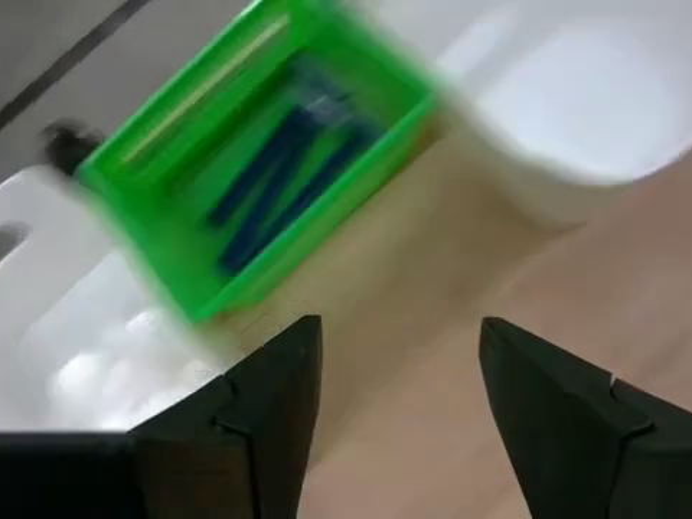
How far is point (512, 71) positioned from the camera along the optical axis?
0.845 ft

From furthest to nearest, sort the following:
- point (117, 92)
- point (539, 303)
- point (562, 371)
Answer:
point (117, 92) > point (539, 303) > point (562, 371)

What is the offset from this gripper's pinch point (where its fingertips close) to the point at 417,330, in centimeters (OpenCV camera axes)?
(2.4, 1.7, 13.1)

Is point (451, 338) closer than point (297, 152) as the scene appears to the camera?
Yes

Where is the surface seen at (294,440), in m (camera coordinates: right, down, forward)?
(-0.009, 0.032, 0.082)

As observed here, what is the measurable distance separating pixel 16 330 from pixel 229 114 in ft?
0.61

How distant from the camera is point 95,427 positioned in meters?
0.24

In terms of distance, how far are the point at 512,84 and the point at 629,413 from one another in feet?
0.77

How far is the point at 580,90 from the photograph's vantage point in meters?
0.25

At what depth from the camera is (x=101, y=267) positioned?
291mm

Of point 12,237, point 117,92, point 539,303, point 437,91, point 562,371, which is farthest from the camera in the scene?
point 117,92

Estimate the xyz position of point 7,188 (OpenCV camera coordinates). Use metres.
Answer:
(-0.158, -0.033, 0.220)

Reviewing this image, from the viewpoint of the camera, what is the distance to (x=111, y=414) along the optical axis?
23.7 cm

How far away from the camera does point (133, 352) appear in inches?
9.35

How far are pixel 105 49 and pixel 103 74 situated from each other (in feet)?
0.30

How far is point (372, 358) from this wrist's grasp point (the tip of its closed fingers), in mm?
136

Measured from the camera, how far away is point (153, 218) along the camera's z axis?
0.870ft

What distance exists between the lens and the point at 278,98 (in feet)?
0.93

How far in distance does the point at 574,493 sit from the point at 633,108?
23.5cm

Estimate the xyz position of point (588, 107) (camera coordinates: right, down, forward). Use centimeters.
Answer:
(12.9, -8.1, 24.3)

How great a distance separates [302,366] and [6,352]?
28.9cm

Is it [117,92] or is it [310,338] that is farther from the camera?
[117,92]

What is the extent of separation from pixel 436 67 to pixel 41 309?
278 mm

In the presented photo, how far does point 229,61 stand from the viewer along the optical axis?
0.25m

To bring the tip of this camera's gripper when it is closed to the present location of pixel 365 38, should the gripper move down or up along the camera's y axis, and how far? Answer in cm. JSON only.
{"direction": "up", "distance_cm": 12.5}

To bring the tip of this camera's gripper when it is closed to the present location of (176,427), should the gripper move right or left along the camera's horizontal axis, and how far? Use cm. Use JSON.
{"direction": "left", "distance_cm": 3.5}
